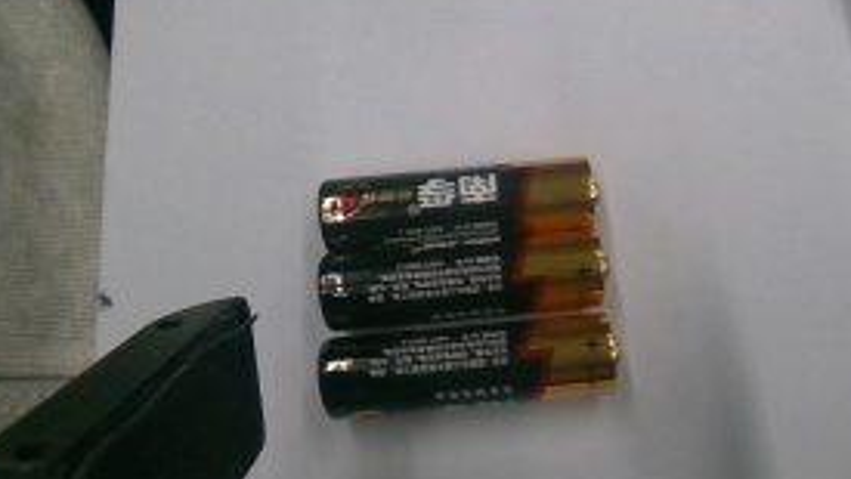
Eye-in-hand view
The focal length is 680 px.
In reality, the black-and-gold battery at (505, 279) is 1.2 cm wide.
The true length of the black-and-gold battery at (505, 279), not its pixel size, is 4.9 cm.
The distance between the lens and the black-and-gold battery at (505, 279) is 11.4 cm.
